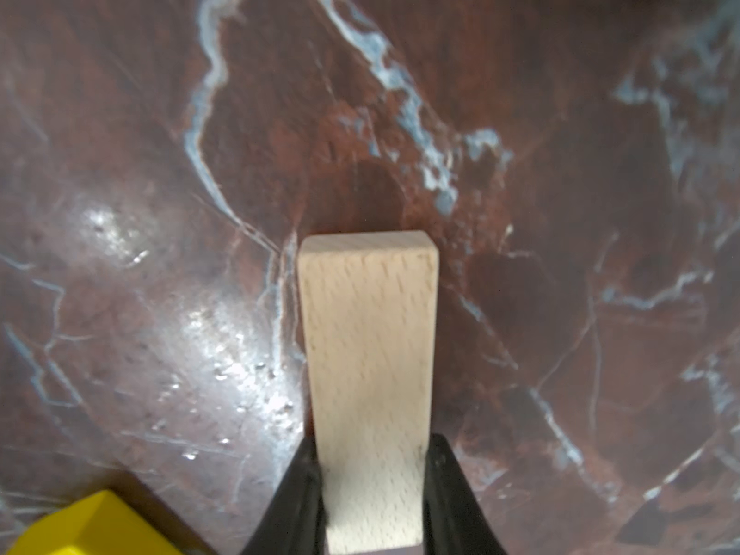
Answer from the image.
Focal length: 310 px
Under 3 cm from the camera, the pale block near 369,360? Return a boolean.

False

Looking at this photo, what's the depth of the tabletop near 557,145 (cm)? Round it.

Roughly 7 cm

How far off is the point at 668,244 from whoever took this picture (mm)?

Roughly 83 mm

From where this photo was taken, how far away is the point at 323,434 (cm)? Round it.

Roughly 8 cm

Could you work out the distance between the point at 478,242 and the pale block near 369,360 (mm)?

Roughly 39 mm

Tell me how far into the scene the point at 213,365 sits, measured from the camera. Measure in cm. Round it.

Roughly 9 cm

